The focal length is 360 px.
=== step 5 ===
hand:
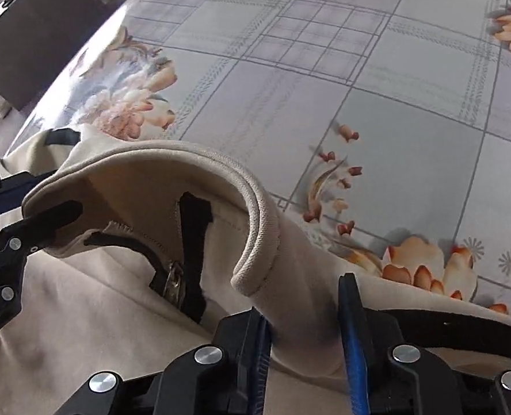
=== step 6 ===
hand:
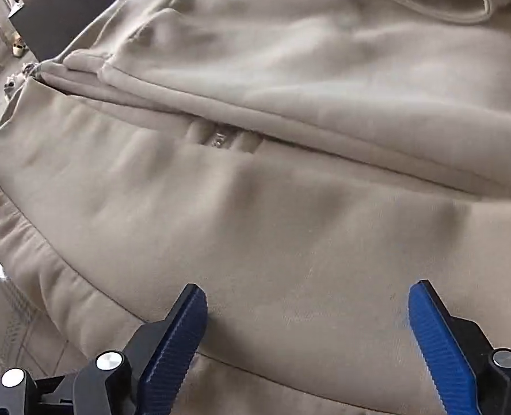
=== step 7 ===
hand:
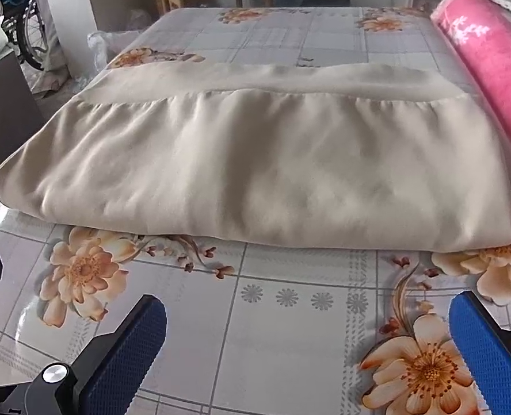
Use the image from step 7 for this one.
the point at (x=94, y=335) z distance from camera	239 mm.
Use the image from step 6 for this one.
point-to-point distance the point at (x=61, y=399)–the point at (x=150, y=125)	164 mm.
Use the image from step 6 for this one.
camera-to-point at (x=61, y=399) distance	69 mm.
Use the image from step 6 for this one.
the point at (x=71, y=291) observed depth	138 mm.
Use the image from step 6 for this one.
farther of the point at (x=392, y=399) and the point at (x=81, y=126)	The point at (x=81, y=126).
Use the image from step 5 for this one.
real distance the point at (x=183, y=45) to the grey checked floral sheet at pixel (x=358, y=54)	167 mm.
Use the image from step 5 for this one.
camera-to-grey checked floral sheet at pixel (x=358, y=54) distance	252 mm.
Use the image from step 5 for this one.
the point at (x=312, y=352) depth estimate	108 mm.
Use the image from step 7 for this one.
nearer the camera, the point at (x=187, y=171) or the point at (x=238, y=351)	The point at (x=238, y=351).
